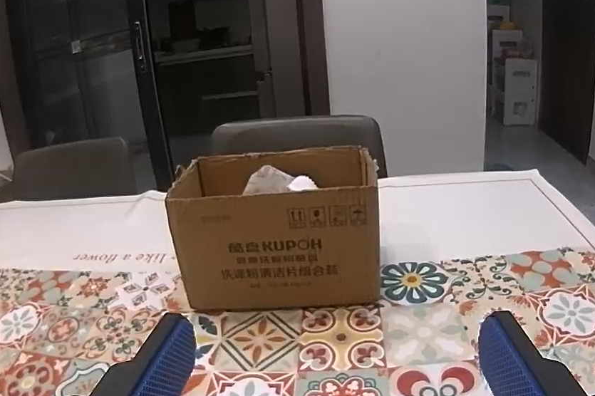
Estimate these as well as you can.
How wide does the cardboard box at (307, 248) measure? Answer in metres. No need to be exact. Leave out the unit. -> 0.23
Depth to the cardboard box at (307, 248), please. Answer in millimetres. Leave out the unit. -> 473
